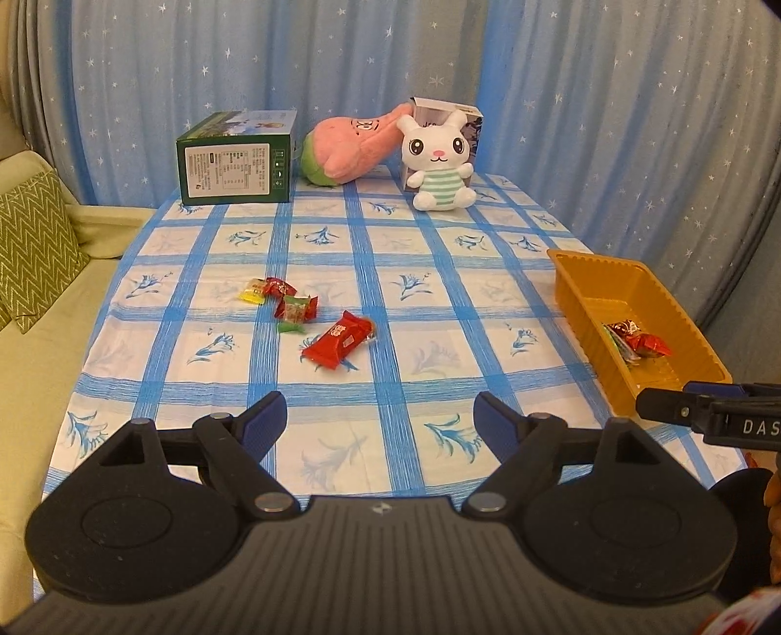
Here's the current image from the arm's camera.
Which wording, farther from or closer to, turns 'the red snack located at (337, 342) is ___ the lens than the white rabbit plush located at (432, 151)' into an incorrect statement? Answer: Farther from
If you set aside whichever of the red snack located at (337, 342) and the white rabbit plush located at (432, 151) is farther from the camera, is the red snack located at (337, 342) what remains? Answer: Yes
